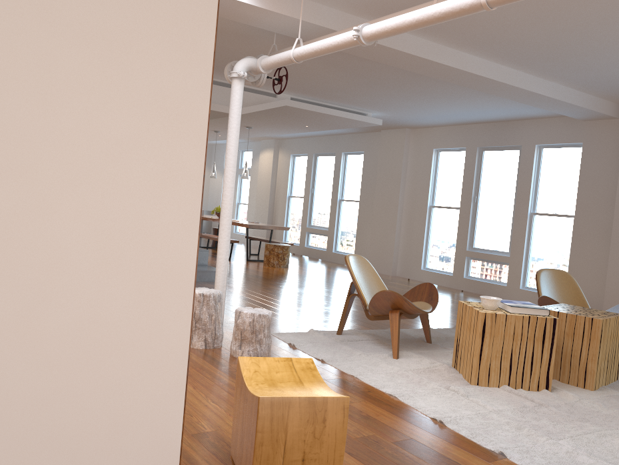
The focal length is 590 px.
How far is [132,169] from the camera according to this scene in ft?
4.28

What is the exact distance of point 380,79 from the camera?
705 cm

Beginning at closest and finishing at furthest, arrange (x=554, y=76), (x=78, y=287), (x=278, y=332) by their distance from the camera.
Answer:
1. (x=78, y=287)
2. (x=278, y=332)
3. (x=554, y=76)

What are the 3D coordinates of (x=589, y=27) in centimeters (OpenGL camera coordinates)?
(230, 168, -483)

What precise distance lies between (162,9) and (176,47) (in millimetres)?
84

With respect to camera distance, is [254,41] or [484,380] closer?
[484,380]

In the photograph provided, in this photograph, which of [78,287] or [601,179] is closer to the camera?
[78,287]

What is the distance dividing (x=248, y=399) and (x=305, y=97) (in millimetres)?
6859

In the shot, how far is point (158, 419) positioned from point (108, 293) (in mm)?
327

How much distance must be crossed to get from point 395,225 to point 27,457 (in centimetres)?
985

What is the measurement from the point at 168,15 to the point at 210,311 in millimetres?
3289

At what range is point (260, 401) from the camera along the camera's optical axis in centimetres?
210

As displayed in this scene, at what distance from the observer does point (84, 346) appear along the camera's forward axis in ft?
4.20

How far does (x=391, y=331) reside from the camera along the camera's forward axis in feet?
15.3

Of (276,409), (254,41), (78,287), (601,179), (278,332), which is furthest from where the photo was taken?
(601,179)

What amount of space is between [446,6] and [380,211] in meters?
8.10

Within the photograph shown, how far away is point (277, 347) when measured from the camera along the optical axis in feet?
15.1

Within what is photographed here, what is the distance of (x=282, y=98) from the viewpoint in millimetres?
8541

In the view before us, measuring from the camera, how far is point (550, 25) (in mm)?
4880

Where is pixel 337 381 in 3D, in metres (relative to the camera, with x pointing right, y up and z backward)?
(0.18, -0.97, -3.85)

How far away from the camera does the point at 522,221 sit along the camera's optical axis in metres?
8.73

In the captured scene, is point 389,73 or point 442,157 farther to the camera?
point 442,157

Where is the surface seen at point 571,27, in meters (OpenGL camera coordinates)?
(2.17, 1.70, -4.86)
